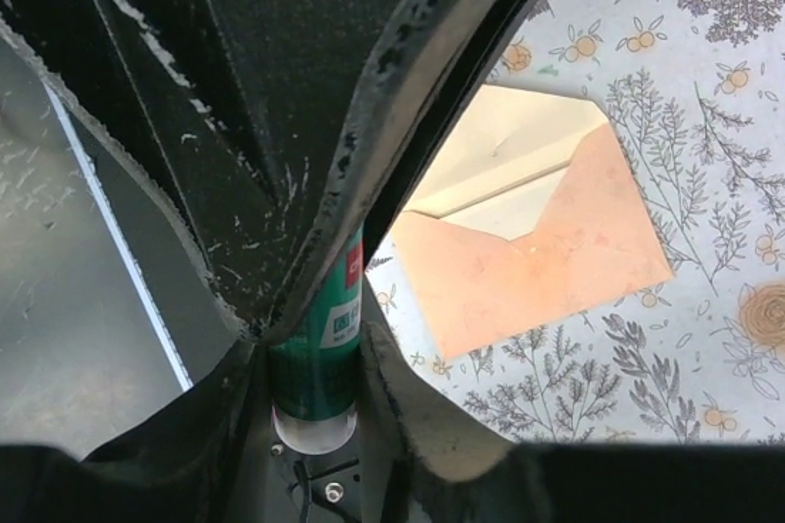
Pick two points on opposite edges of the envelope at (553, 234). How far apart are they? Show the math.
True size ≈ 16.3 cm
Edges: (413, 290), (642, 199)
Size in the image = sqrt((642 - 413)^2 + (290 - 199)^2) = 246 px
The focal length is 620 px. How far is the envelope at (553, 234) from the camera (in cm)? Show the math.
Distance from the camera = focal length * true size / size in the image = 620 * 16.3 / 246 = 41.1 cm
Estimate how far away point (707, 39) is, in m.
0.386
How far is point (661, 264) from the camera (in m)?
0.404
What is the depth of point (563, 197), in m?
0.412
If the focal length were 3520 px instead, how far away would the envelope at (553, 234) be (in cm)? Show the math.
Distance from the camera = focal length * true size / size in the image = 3520 * 16.3 / 246 = 233.2 cm
